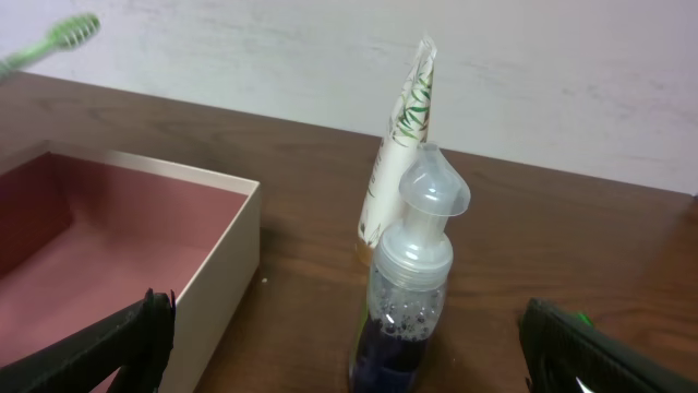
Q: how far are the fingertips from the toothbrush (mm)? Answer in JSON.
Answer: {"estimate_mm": 236}
